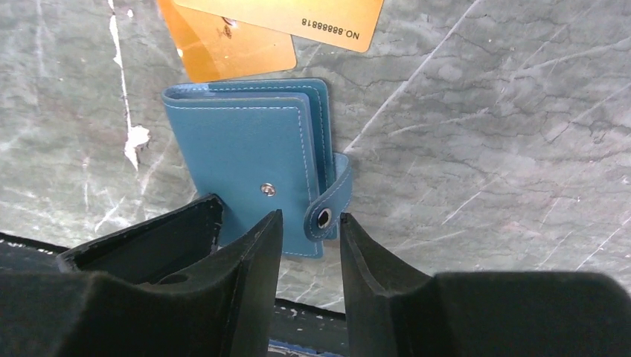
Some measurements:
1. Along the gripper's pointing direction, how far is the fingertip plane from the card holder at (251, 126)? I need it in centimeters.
3.2 centimeters
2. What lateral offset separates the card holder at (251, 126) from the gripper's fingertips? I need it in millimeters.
left 27 millimeters
